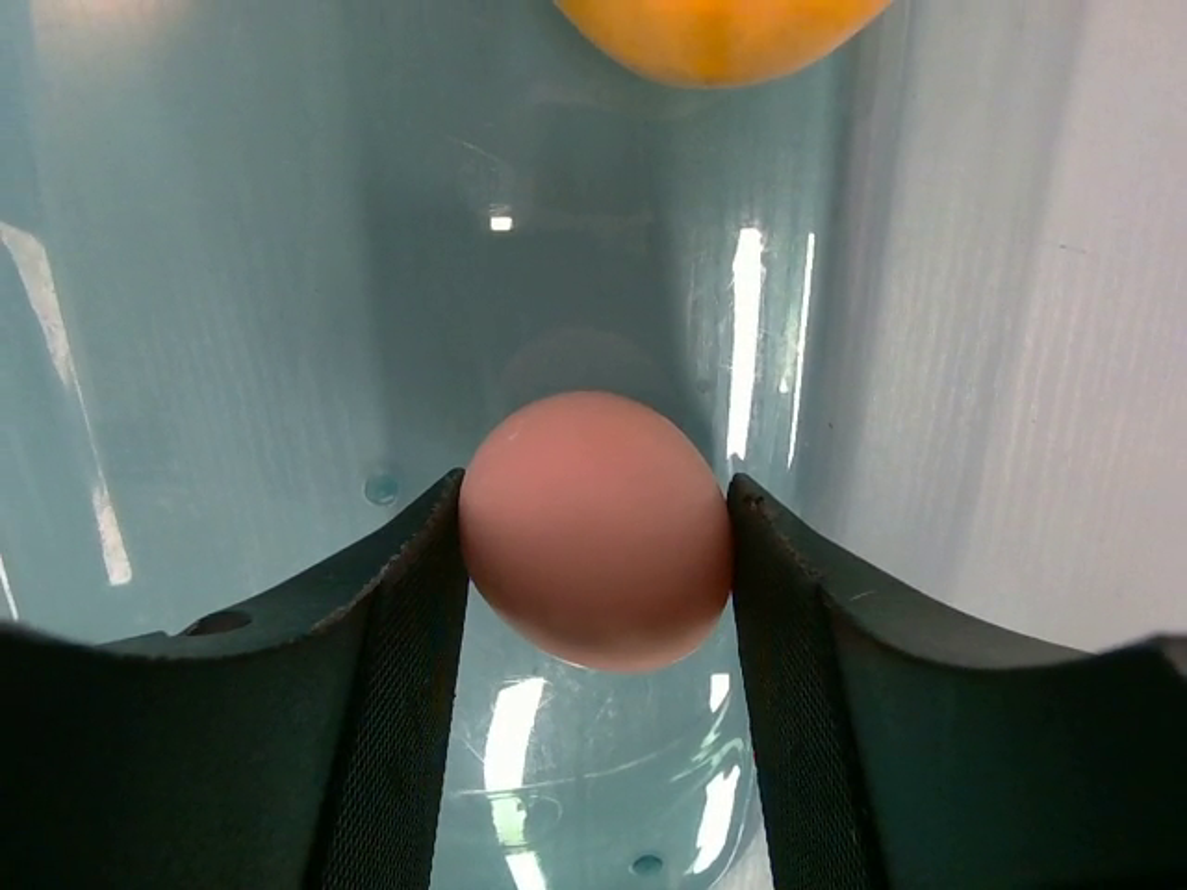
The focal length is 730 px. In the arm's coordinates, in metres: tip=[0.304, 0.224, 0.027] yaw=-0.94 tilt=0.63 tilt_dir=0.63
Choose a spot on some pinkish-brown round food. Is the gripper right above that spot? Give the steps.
Pinkish-brown round food: pixel (594, 557)
Where the gripper would land: (596, 531)
Error right in the image ≈ 0.000 m
Error up in the image ≈ 0.005 m (as if seen from straight overhead; perspective puts the point's pixel below the landing spot)
Image right, in the arm's axes = (cos(yaw), sin(yaw)) = (cos(-0.94), sin(-0.94)) = (0.590, -0.808)
Image up, in the arm's axes = (-sin(yaw), cos(yaw)) = (0.808, 0.590)
Move = error right × image right + error up × image up = 0.000 × (0.590, -0.808) + 0.005 × (0.808, 0.590) = (0.004, 0.003) m
New position = tip + move = (0.304, 0.224) + (0.004, 0.003) = (0.308, 0.227) m
Distance to move = √(0.004² + 0.003²) = 0.005 m
Lined up (within 0.02 m)? 0.005 < 0.02, so yes
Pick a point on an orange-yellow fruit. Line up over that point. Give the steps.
Orange-yellow fruit: pixel (722, 26)
Where the gripper would land: (596, 531)
Error right in the image ≈ 0.016 m
Error up in the image ≈ 0.083 m
Image right, in the arm's axes = (cos(yaw), sin(yaw)) = (cos(-0.94), sin(-0.94)) = (0.590, -0.808)
Image up, in the arm's axes = (-sin(yaw), cos(yaw)) = (0.808, 0.590)
Move = error right × image right + error up × image up = 0.016 × (0.590, -0.808) + 0.083 × (0.808, 0.590) = (0.077, 0.036) m
New position = tip + move = (0.304, 0.224) + (0.077, 0.036) = (0.381, 0.260) m
Distance to move = √(0.077² + 0.036²) = 0.085 m
Already lined up (within 0.02 m)? 0.085 ≥ 0.02, so no
